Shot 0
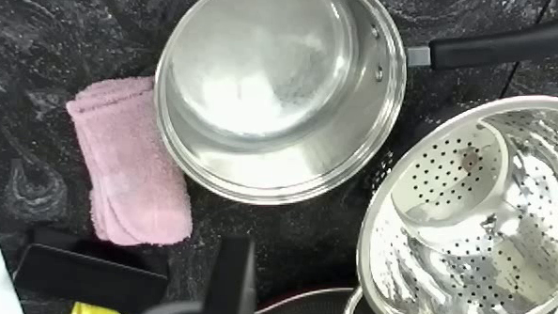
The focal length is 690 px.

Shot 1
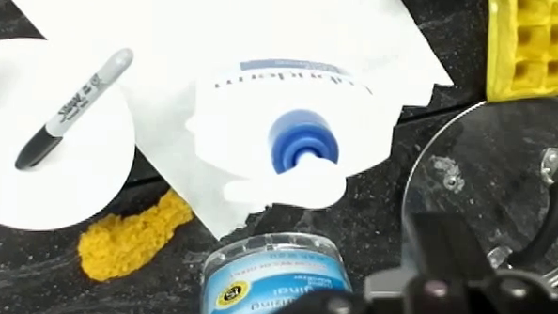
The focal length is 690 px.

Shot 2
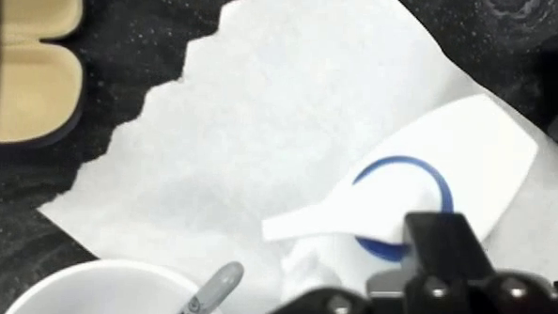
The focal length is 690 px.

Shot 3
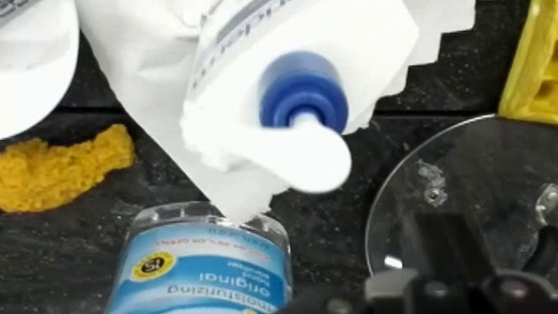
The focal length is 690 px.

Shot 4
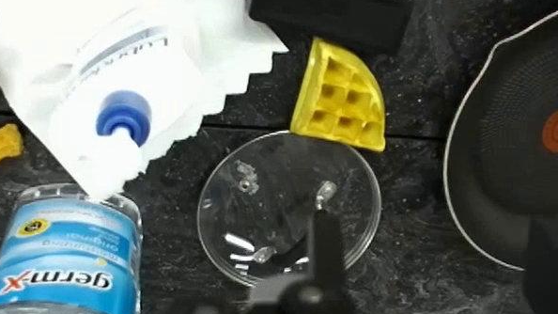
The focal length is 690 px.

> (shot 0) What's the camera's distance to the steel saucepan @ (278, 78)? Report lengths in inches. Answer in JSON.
{"result_in": 22.6}
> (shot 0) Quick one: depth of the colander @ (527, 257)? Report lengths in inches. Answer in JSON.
{"result_in": 23.6}
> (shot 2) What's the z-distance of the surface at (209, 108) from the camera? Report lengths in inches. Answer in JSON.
{"result_in": 13.9}
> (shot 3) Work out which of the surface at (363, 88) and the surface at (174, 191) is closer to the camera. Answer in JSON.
{"result": "surface at (363, 88)"}
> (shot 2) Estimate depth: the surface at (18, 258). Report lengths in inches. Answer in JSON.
{"result_in": 14.0}
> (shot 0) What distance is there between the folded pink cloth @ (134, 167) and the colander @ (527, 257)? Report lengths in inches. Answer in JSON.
{"result_in": 13.7}
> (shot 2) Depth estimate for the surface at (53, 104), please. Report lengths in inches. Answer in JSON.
{"result_in": 12.7}
